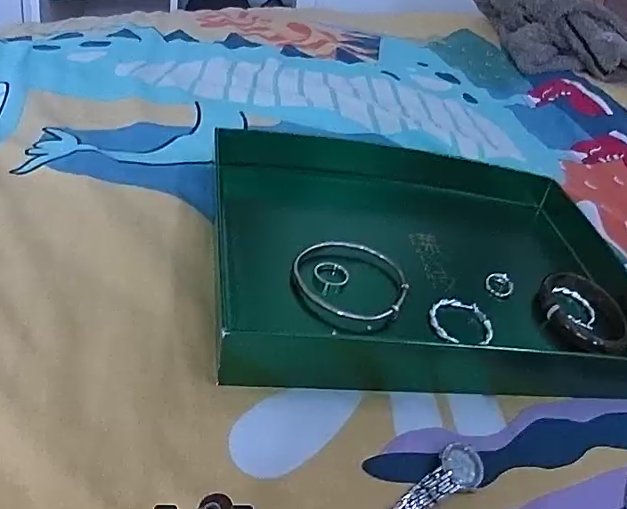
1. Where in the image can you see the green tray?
[367, 372]
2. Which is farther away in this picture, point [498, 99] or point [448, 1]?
point [448, 1]
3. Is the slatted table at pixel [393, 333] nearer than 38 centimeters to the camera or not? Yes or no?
I'd need a view that shows the slatted table, and this one doesn't.
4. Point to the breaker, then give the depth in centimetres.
I can't tell, because I don't see any breaker.
